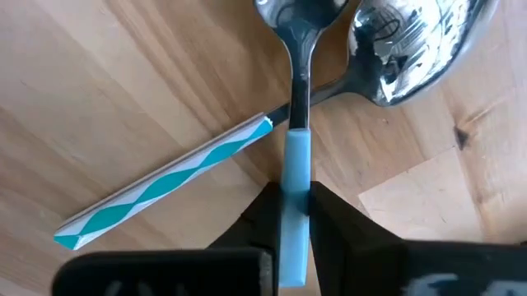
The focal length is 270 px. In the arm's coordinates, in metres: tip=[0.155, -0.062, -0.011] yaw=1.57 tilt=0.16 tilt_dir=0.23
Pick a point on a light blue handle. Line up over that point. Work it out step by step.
Light blue handle: at (297, 160)
Going straight down, the gripper lands at: (294, 193)
Error right in the picture ≈ -0.001 m
Error up in the picture ≈ 0.021 m
Picture right, in the arm's axes = (cos(yaw), sin(yaw)) = (cos(1.57), sin(1.57)) = (0.001, 1.000)
Picture up, in the arm's axes = (-sin(yaw), cos(yaw)) = (-1.000, 0.001)
Move = error right × picture right + error up × picture up = -0.001 × (0.001, 1.000) + 0.021 × (-1.000, 0.001) = (-0.021, -0.001) m
New position = tip + move = (0.155, -0.062) + (-0.021, -0.001) = (0.134, -0.063) m
Distance to move = √((-0.021)² + (-0.001)²) = 0.021 m
Lined up to begin with (within 0.02 m)? 0.021 ≥ 0.02, so no
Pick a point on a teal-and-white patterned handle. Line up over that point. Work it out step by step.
Teal-and-white patterned handle: at (165, 193)
Going straight down, the gripper lands at: (294, 193)
Error right in the picture ≈ -0.053 m
Error up in the picture ≈ 0.000 m
Picture right, in the arm's axes = (cos(yaw), sin(yaw)) = (cos(1.57), sin(1.57)) = (0.001, 1.000)
Picture up, in the arm's axes = (-sin(yaw), cos(yaw)) = (-1.000, 0.001)
Move = error right × picture right + error up × picture up = -0.053 × (0.001, 1.000) + 0.000 × (-1.000, 0.001) = (0.000, -0.053) m
New position = tip + move = (0.155, -0.062) + (0.000, -0.053) = (0.155, -0.115) m
Distance to move = √(0.000² + (-0.053)²) = 0.053 m
Lined up to begin with (within 0.02 m)? 0.053 ≥ 0.02, so no
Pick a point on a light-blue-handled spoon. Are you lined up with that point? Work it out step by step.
Light-blue-handled spoon: at (297, 98)
Going straight down, the gripper lands at: (294, 193)
Error right in the picture ≈ -0.001 m
Error up in the picture ≈ 0.042 m
Picture right, in the arm's axes = (cos(yaw), sin(yaw)) = (cos(1.57), sin(1.57)) = (0.001, 1.000)
Picture up, in the arm's axes = (-sin(yaw), cos(yaw)) = (-1.000, 0.001)
Move = error right × picture right + error up × picture up = -0.001 × (0.001, 1.000) + 0.042 × (-1.000, 0.001) = (-0.042, -0.001) m
New position = tip + move = (0.155, -0.062) + (-0.042, -0.001) = (0.113, -0.063) m
Distance to move = √((-0.042)² + (-0.001)²) = 0.042 m
Lined up (within 0.02 m)? 0.042 ≥ 0.02, so no
